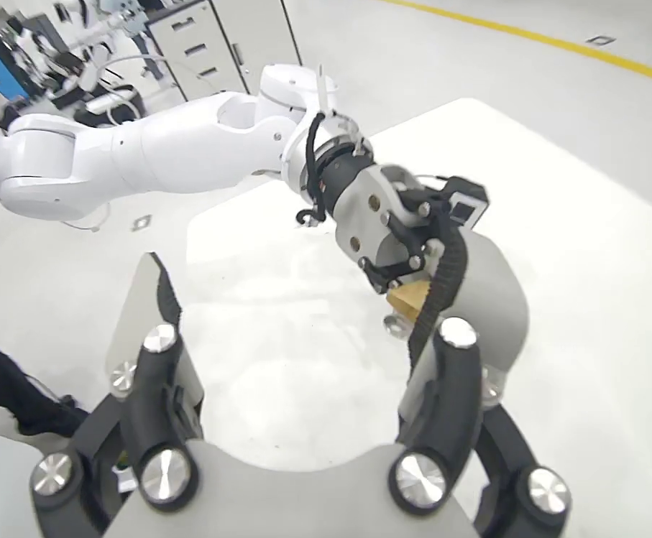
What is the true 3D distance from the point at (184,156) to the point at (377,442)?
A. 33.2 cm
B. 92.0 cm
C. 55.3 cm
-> A. 33.2 cm
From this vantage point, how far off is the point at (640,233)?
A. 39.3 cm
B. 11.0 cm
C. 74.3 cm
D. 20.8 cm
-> A. 39.3 cm
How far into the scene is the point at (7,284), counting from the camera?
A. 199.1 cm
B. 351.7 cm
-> A. 199.1 cm
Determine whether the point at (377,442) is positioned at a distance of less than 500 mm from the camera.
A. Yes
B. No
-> A. Yes
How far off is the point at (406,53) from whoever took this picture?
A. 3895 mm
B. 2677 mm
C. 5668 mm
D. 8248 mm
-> B. 2677 mm
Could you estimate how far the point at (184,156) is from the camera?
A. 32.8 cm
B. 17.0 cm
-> A. 32.8 cm
